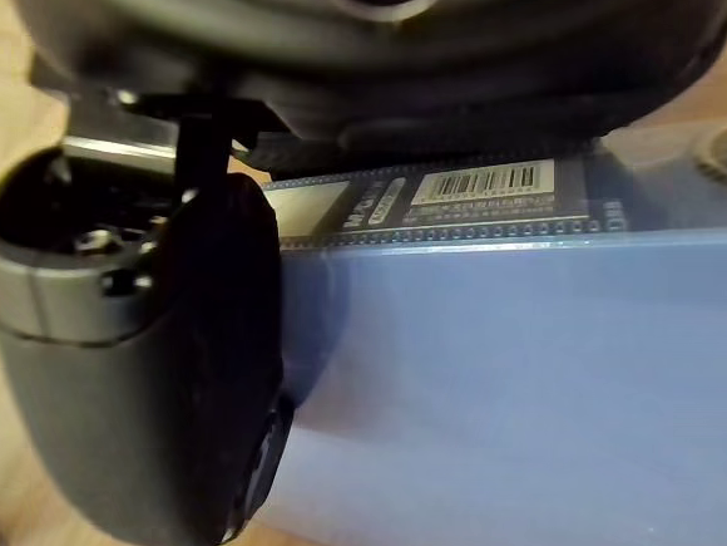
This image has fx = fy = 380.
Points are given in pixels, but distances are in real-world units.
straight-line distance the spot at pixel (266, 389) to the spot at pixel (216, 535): 0.024m.
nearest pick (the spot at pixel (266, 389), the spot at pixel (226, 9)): The spot at pixel (226, 9).
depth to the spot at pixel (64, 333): 0.042m.
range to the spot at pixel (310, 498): 0.115m.
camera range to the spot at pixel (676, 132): 0.081m.
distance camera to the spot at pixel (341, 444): 0.095m.
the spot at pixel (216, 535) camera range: 0.061m.
